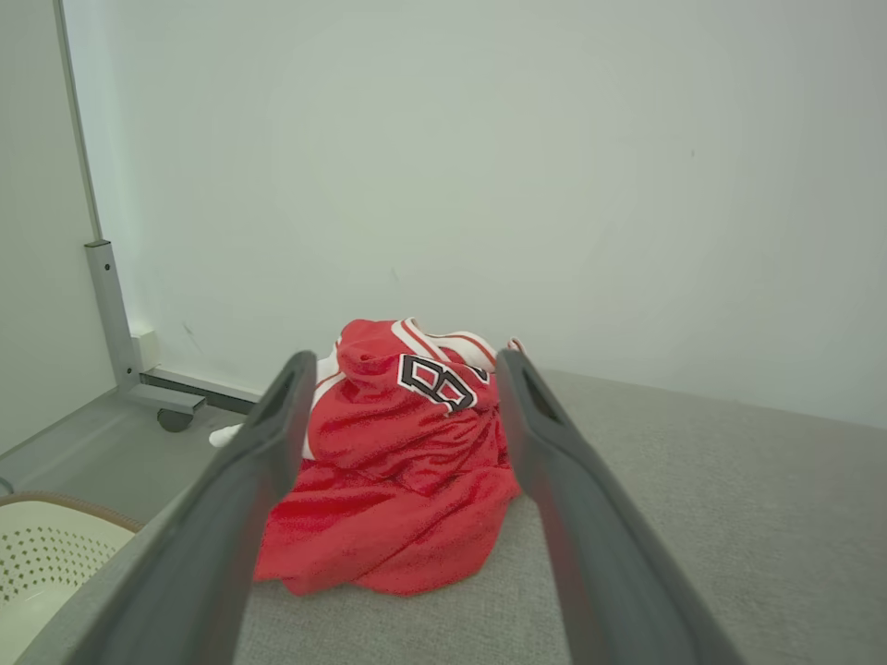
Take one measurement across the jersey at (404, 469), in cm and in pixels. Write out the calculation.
Actual size ≈ 16.5 cm
Edge pixels: (367, 588), (448, 334)
Apparent size = √((448 - 367)² + (588 - 334)²) = 267 px
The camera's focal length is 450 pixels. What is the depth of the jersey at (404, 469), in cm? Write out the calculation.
Distance from the camera = focal length × actual size / apparent size = 450 × 16.5 / 267 = 27.8 cm
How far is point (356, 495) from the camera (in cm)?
25.9
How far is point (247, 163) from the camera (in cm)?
75.9
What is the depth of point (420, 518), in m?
0.238
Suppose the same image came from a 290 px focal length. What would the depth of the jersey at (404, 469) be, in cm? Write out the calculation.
Distance from the camera = focal length × actual size / apparent size = 290 × 16.5 / 267 = 17.9 cm
